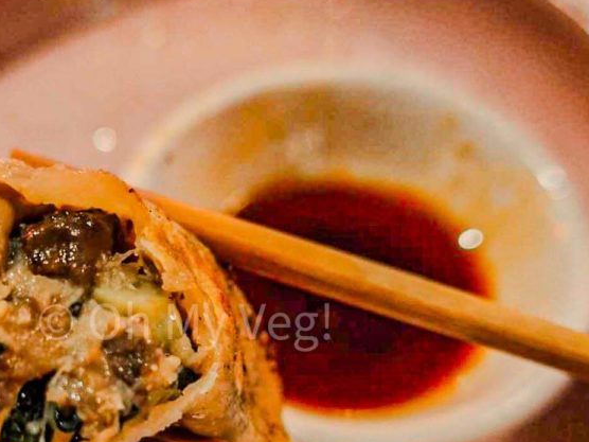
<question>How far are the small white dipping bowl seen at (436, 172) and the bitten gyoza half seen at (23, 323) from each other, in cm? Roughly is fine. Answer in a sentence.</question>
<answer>As the crow flies, the small white dipping bowl seen at (436, 172) to the bitten gyoza half seen at (23, 323) is 8cm.</answer>
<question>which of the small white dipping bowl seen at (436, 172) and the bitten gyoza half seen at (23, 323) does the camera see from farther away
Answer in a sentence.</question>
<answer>Between the small white dipping bowl seen at (436, 172) and the bitten gyoza half seen at (23, 323), the object deeper in the scene is the small white dipping bowl.</answer>
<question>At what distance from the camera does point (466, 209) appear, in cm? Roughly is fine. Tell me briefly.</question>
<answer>Point (466, 209) lies at roughly 17cm from the camera.</answer>
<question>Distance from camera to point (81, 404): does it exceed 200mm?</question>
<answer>No</answer>
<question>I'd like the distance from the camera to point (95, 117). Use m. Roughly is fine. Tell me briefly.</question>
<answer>The camera is separated from point (95, 117) by 0.18m.</answer>
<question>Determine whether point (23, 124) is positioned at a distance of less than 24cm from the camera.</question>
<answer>Yes</answer>
